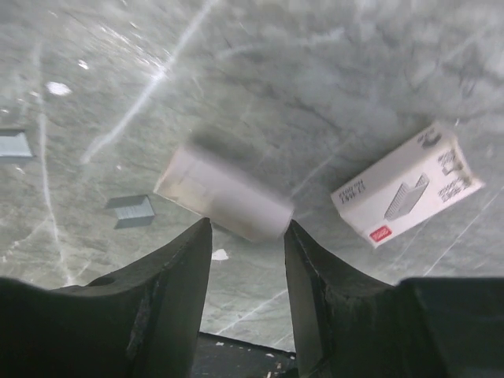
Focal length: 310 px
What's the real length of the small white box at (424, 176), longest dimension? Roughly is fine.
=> 5 centimeters
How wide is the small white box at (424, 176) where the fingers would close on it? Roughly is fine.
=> 3 centimeters
